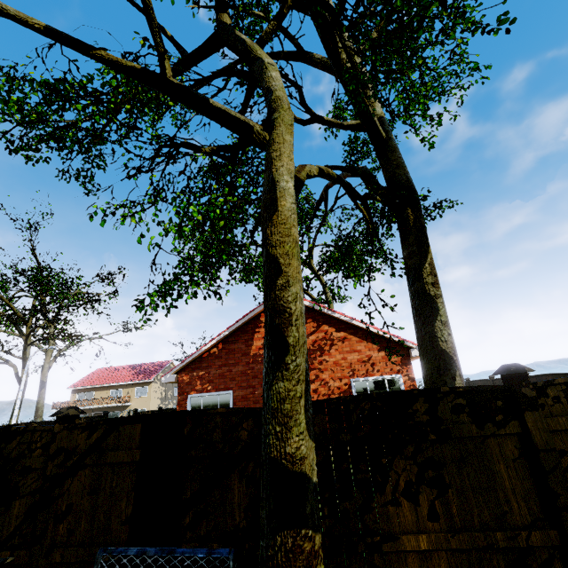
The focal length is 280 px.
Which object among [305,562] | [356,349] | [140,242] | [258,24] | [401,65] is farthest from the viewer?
[258,24]

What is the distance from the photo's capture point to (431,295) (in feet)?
23.4

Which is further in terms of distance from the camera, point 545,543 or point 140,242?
point 140,242

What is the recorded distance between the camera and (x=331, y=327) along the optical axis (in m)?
12.5

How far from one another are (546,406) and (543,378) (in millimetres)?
14053

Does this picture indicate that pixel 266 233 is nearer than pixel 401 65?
Yes

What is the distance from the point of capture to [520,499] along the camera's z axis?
3.08m

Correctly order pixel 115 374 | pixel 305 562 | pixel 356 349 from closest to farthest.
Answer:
pixel 305 562 < pixel 356 349 < pixel 115 374

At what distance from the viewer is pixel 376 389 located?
1138 cm

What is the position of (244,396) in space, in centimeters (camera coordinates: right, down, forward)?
(-167, 475, 1201)

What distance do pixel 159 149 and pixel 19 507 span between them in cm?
543

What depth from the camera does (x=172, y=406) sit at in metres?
46.3

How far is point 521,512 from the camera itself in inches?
120

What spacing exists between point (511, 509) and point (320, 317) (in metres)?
9.73

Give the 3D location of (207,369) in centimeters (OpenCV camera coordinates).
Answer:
(-342, 381, 1264)

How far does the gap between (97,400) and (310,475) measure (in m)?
47.3

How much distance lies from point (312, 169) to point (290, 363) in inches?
124

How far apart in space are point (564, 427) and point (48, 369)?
185 ft

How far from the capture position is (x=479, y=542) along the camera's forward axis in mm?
2984

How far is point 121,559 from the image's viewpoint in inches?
134

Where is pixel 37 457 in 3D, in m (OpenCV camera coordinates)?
(-3.48, 2.45, 4.01)

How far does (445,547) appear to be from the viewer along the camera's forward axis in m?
3.01

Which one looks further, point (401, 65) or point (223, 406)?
point (223, 406)
